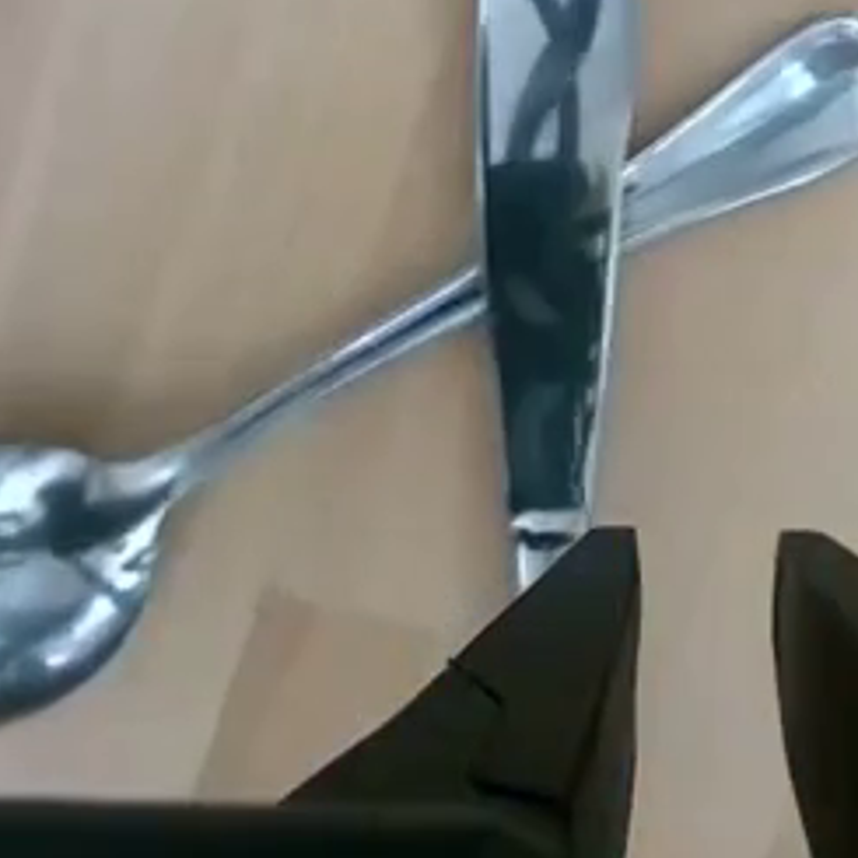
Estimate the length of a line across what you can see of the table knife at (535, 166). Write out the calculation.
Real size ≈ 2.0 cm
Opposite edges: (481, 166), (621, 166)
Size in pixels = 621 − 481 = 140 px
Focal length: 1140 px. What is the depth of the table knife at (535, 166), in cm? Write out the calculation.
Depth = focal length × real size ÷ size in pixels = 1140 × 2.0 ÷ 140 = 16.3 cm
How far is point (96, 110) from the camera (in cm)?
15.3
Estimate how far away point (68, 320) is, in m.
0.158
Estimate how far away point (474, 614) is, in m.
0.182
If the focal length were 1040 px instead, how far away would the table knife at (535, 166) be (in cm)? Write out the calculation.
Depth = focal length × real size ÷ size in pixels = 1040 × 2.0 ÷ 140 = 14.9 cm
